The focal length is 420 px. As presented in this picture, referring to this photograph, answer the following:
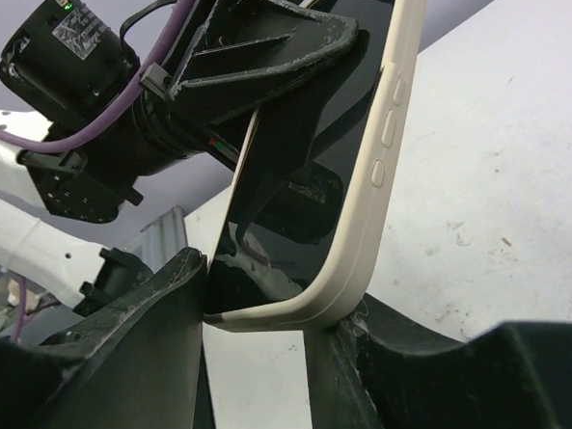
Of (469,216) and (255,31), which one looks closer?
(255,31)

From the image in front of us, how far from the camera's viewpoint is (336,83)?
4.93 inches

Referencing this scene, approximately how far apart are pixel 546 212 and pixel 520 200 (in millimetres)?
28

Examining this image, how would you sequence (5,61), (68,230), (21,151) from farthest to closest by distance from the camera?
(68,230) > (21,151) > (5,61)

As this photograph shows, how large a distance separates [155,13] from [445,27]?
0.490 m

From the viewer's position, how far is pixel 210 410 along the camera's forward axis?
0.453 meters

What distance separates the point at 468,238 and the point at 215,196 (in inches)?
19.04

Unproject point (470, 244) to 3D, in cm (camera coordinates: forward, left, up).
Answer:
(42.7, -18.3, -3.0)

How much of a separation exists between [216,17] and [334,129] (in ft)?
0.360

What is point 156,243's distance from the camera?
734 mm

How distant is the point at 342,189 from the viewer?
4.00 inches

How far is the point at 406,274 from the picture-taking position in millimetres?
441

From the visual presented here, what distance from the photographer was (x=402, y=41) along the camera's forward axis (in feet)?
0.348

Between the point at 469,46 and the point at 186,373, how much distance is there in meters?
0.690

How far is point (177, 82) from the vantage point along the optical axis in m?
0.173

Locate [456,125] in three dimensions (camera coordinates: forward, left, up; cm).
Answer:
(54.7, -21.8, 11.4)

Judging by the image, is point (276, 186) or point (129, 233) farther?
point (129, 233)

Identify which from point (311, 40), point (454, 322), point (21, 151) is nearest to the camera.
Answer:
point (311, 40)

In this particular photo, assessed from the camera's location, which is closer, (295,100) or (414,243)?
(295,100)

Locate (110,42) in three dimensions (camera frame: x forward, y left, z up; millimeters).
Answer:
(234, 101, 99)

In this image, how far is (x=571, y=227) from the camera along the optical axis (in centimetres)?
38.8

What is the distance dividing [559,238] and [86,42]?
1.338 ft

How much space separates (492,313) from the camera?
37.3 cm
